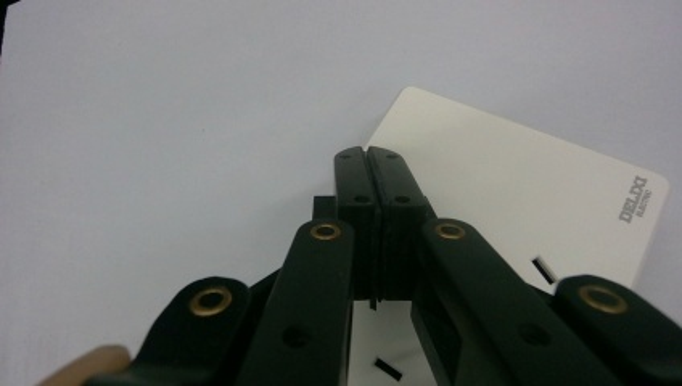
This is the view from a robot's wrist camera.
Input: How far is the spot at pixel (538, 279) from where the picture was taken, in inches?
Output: About 3.9 inches
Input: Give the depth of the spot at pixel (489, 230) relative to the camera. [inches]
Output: About 4.2 inches
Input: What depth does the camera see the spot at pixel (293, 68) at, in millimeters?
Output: About 181 millimeters
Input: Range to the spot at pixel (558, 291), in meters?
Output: About 0.061 meters
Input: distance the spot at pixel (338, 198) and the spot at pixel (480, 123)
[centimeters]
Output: About 6.6 centimeters
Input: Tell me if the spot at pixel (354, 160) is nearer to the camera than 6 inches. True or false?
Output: True
